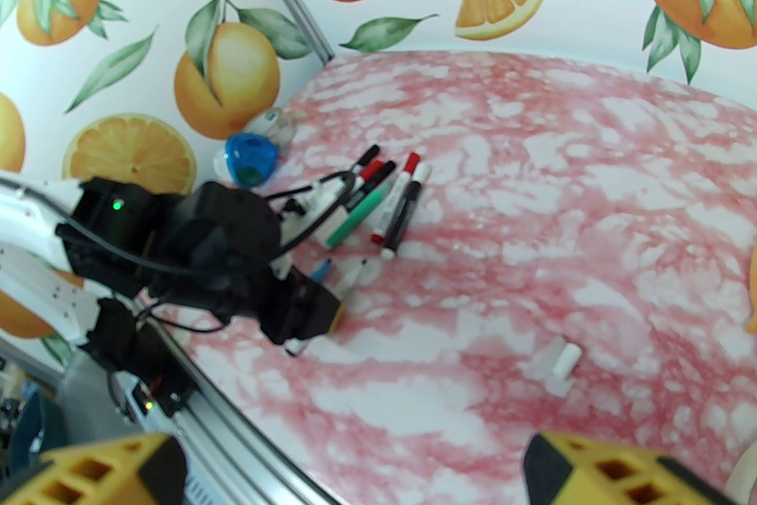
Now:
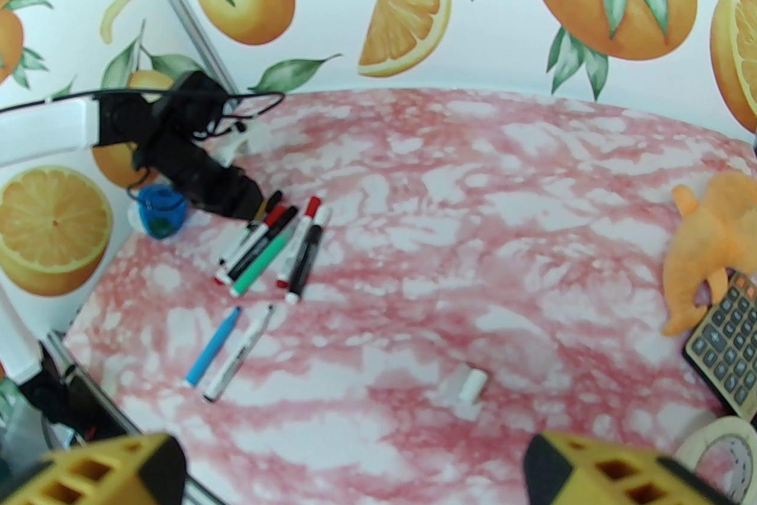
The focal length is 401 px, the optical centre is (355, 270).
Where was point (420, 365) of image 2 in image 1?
[516, 333]
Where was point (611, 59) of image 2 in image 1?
[703, 44]
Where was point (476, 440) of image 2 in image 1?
[563, 418]
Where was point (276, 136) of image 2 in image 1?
[371, 91]
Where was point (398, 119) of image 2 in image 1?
[498, 82]
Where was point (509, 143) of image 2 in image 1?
[609, 116]
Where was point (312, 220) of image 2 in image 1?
[411, 176]
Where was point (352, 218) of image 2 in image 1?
[453, 177]
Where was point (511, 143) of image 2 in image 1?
[610, 116]
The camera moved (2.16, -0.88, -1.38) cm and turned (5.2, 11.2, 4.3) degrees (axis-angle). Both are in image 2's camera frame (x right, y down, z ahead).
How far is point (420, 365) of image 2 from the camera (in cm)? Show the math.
In image 1: (516, 333)
Lens distortion: too large to triangulate
Depth by eye ≈ 37.3 cm
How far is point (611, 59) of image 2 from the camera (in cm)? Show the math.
In image 1: (703, 44)
Lens distortion: too large to triangulate
Depth by eye ≈ 44.4 cm
